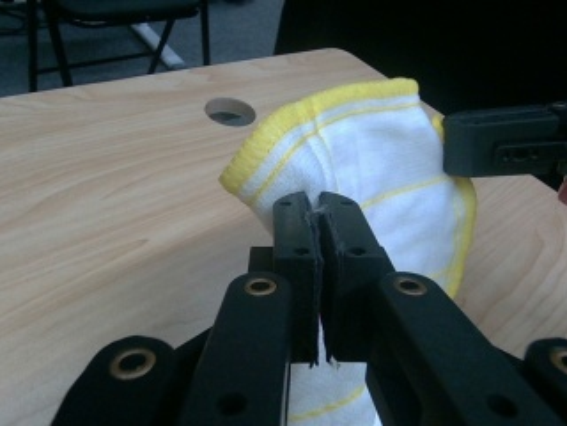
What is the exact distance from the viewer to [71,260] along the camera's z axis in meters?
0.227

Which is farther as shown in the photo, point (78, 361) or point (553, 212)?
point (553, 212)

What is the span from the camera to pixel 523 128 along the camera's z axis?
5.89 inches

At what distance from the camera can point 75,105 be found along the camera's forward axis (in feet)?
1.071

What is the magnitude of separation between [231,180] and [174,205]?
0.172 metres

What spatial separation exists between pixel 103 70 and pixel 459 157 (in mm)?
1557

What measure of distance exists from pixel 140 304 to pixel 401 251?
0.482ft

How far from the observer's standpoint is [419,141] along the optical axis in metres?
0.156

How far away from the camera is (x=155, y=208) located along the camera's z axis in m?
0.268

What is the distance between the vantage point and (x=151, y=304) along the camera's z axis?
0.719ft

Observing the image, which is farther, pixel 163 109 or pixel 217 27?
pixel 217 27

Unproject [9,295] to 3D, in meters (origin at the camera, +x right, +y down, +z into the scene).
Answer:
(-0.148, 0.045, 0.203)

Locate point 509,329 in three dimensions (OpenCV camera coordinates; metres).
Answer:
(0.156, 0.080, 0.267)

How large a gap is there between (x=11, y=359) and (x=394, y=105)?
0.692 ft

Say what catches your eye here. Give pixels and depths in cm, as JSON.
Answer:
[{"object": "table", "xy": [34, 205], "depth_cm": 24.7}]

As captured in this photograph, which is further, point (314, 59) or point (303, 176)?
point (314, 59)

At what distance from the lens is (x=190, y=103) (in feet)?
1.207

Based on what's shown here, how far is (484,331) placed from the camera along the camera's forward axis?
0.859 ft
